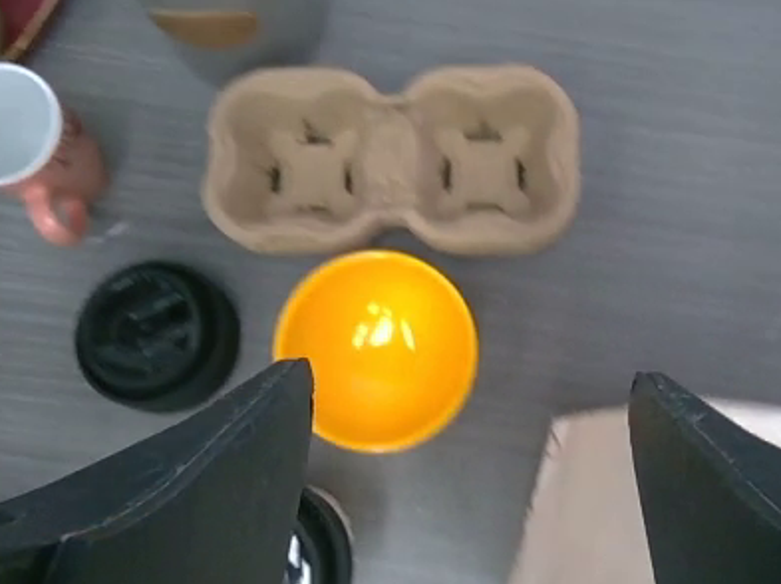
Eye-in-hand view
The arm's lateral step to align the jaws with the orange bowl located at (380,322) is 6 cm left.
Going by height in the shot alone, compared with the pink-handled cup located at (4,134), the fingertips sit lower.
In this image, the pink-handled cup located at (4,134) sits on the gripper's left.
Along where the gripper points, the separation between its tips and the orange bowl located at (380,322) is 20 cm.
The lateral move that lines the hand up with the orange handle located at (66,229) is 23 cm left.
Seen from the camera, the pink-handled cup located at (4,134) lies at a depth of 46 cm.
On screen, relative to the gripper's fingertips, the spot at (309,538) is lower.
